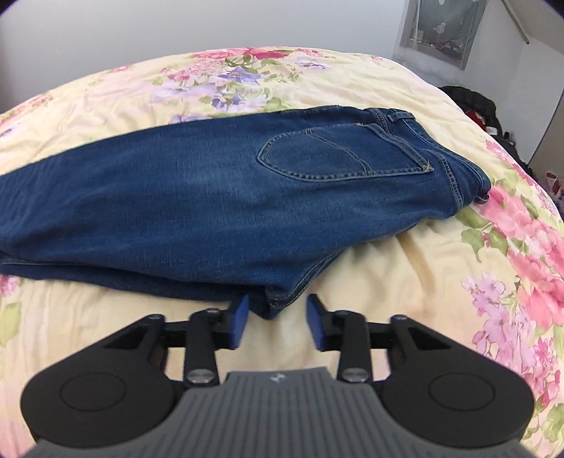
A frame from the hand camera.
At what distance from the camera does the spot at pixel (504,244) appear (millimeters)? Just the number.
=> 239
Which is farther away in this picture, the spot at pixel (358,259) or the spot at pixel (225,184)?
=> spot at pixel (225,184)
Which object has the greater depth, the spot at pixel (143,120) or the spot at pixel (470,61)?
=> spot at pixel (470,61)
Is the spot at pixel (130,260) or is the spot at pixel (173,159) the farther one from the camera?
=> spot at pixel (173,159)
